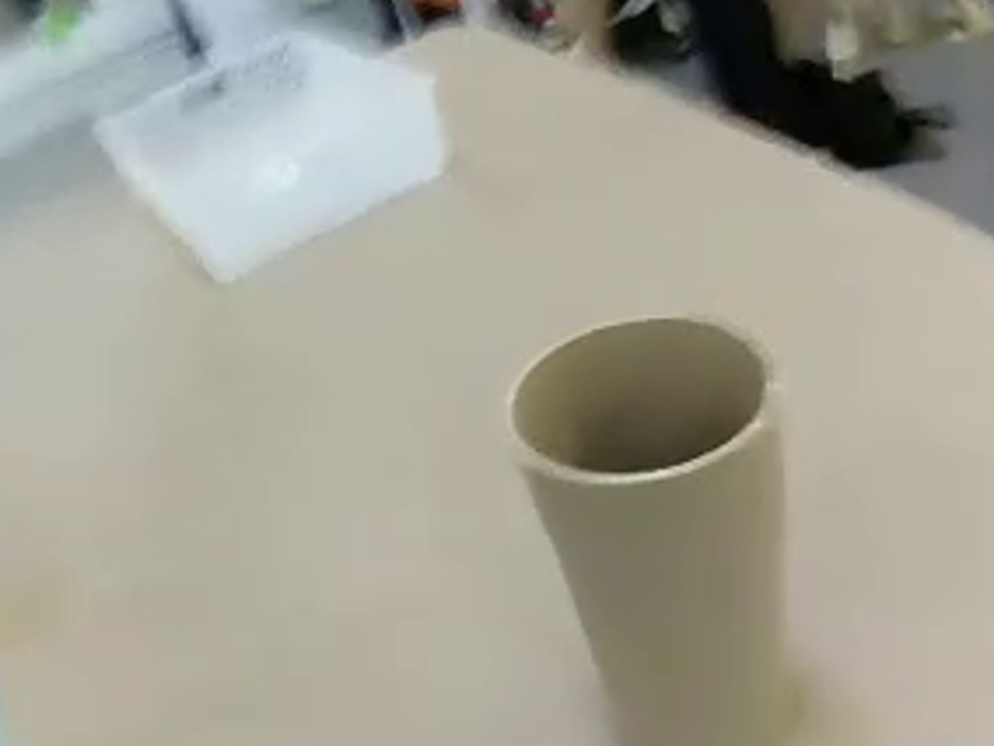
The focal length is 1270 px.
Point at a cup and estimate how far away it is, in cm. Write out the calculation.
Pixel: (659, 548)
Endpoints: (561, 567), (786, 534)
Span in the image = √((786 - 561)² + (567 - 534)²) = 227 px
Real span ≈ 7.3 cm
Depth = focal length · real span / span in the image = 1270 · 7.3 / 227 = 40.8 cm
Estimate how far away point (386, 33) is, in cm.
367.2
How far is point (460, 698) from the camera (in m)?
0.529
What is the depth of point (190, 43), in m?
3.914
